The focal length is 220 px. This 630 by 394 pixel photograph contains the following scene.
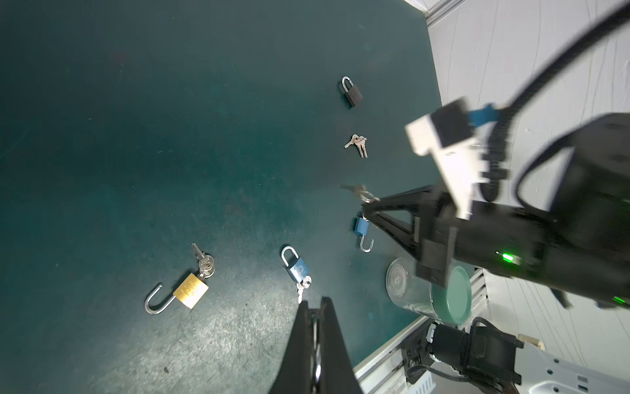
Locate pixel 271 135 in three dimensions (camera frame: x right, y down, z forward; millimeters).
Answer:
(-57, -72, 320)

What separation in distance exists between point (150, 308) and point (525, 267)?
1.089ft

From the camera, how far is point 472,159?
185 millimetres

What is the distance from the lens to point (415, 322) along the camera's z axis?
0.442 meters

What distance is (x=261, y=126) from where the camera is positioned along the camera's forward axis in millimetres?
312

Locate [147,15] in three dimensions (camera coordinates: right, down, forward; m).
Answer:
(-0.187, -0.184, 0.251)

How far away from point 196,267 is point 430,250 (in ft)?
0.788

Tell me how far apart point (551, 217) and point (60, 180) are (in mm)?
397

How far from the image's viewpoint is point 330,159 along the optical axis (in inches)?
14.84

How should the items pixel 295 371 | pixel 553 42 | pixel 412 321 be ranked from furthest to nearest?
1. pixel 553 42
2. pixel 412 321
3. pixel 295 371

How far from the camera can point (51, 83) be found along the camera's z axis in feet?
0.660

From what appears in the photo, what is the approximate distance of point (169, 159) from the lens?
24.5 cm

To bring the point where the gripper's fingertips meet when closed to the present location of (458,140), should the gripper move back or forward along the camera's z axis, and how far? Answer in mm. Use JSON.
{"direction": "forward", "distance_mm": 85}

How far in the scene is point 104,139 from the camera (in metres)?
0.217

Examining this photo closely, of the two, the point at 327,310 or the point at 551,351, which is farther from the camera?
the point at 551,351

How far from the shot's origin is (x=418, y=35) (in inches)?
24.12

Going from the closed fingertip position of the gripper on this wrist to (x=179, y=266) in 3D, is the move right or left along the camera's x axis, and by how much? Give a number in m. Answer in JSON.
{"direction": "left", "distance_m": 0.141}

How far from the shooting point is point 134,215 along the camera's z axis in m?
0.222

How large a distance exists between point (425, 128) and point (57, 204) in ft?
1.075

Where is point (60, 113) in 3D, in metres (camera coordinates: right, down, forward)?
(-0.230, -0.064, 0.202)

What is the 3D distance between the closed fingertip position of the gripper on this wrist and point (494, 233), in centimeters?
17.4

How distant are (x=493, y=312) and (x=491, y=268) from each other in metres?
0.635

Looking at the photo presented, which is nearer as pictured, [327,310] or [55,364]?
[327,310]

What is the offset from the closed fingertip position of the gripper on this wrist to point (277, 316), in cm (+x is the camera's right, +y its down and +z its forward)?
(-4.4, 10.5, 19.6)

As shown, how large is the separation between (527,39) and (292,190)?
66.7 cm

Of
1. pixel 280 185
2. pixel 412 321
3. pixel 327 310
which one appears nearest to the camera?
pixel 327 310

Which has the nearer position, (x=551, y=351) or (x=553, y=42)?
(x=553, y=42)
